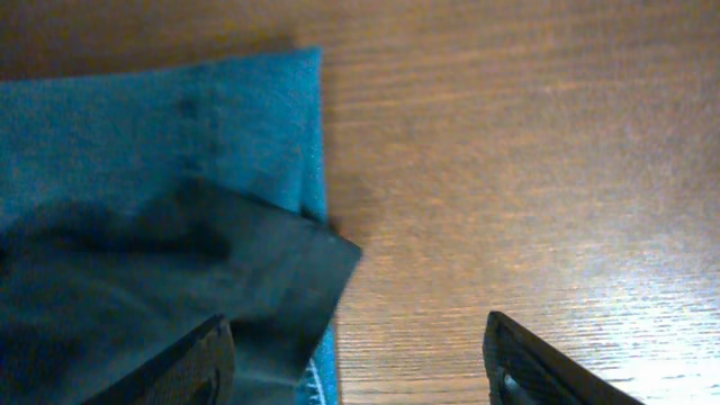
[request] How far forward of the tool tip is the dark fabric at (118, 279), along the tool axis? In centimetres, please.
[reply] Roughly 5.1 centimetres.
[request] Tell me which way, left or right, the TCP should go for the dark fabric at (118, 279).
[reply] Should be left.
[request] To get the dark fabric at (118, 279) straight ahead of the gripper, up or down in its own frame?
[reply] Move down.
